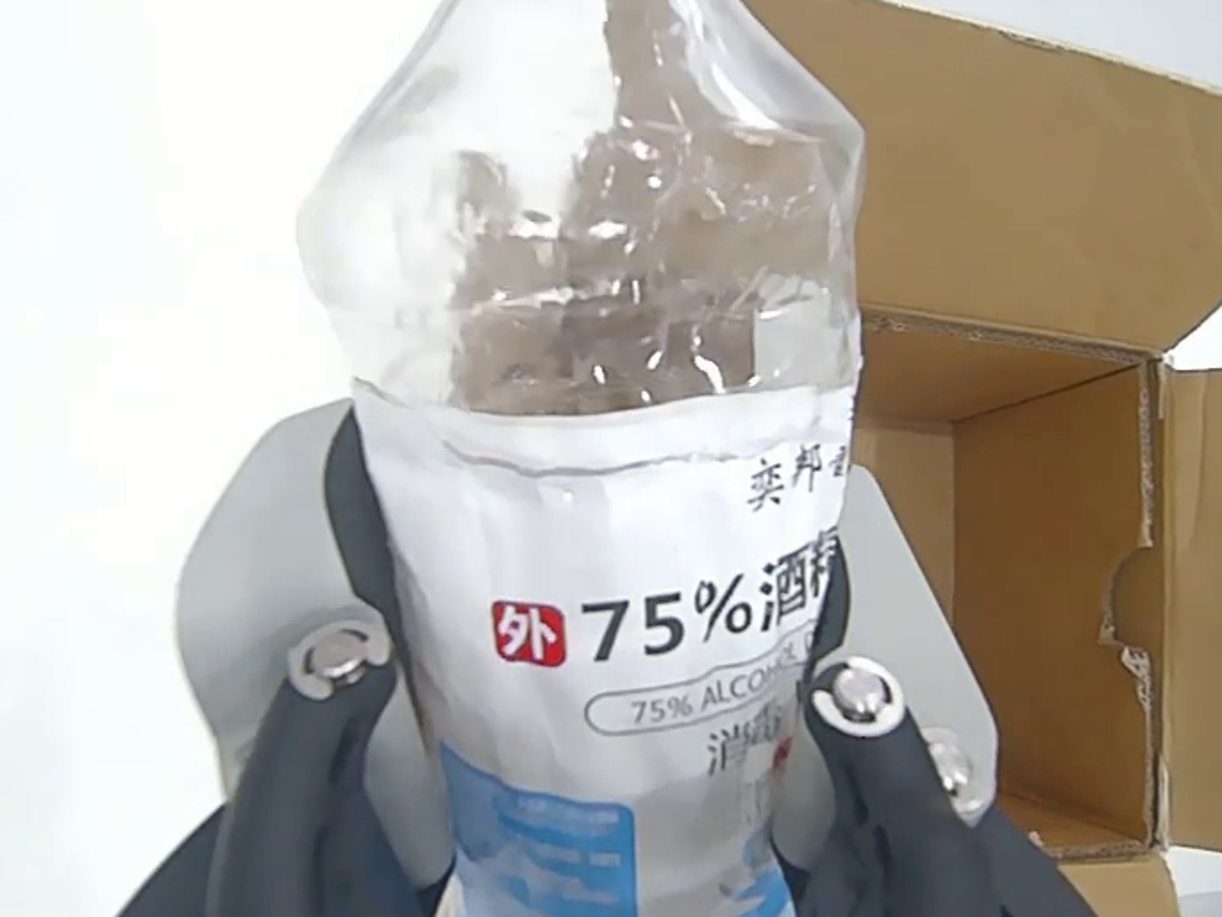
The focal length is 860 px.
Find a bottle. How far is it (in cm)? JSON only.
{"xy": [599, 285], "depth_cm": 7.9}
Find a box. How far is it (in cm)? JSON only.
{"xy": [1033, 587], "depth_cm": 47.1}
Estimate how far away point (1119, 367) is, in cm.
41.8
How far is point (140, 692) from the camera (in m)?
0.43
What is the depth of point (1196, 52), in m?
1.51
